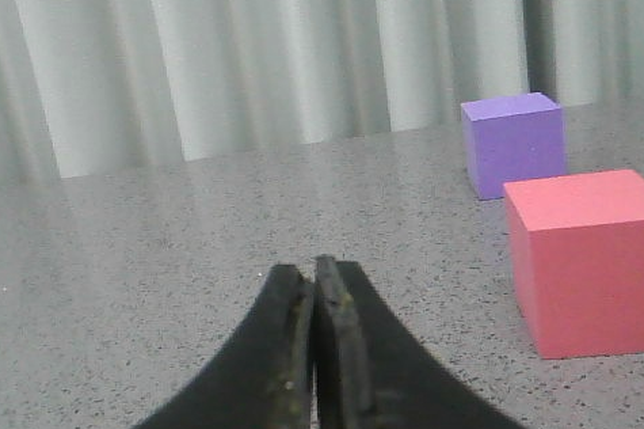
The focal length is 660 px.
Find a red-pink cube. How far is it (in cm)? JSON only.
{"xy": [595, 236], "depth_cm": 27.1}
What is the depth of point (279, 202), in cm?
54.7
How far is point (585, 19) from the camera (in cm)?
67.0
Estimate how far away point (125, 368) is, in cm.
33.8
